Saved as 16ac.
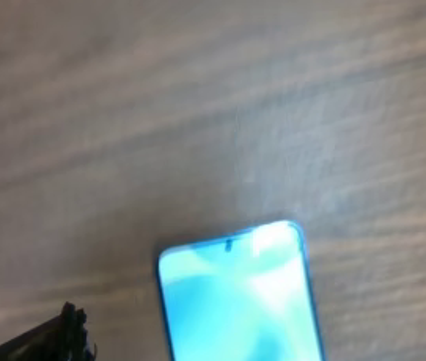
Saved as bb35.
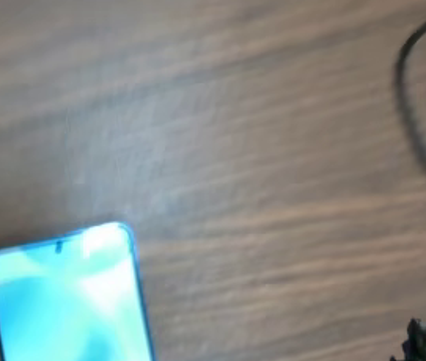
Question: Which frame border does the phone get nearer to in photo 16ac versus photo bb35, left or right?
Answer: right

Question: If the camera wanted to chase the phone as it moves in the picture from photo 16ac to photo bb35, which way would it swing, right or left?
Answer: left

